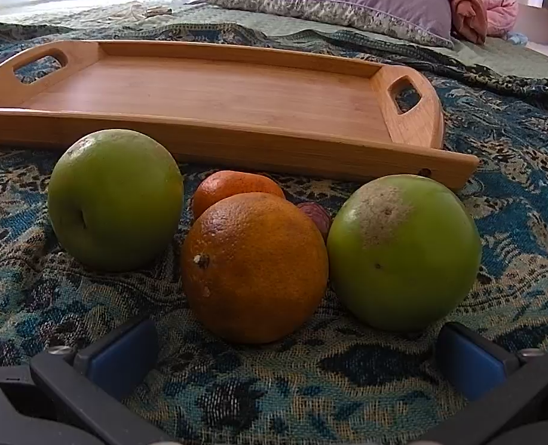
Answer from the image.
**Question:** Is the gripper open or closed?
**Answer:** It is open.

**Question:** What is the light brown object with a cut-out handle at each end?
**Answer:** It is a wooden serving tray.

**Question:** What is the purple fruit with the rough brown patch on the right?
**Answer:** That fruit is green, not purple.

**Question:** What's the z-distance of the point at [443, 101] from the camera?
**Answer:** About 43.1 centimeters.

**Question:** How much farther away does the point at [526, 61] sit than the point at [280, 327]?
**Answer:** About 74.1 centimeters.

